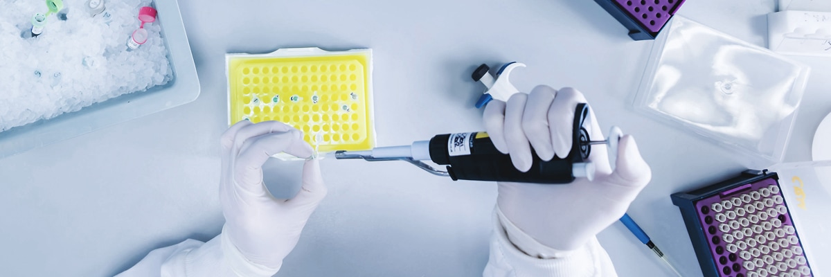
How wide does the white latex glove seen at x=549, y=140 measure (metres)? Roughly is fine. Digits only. 0.10
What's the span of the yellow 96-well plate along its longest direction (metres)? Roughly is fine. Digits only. 0.13
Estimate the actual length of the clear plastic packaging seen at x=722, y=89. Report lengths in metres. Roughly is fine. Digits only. 0.14
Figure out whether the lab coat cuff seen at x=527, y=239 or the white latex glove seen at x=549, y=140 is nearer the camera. white latex glove
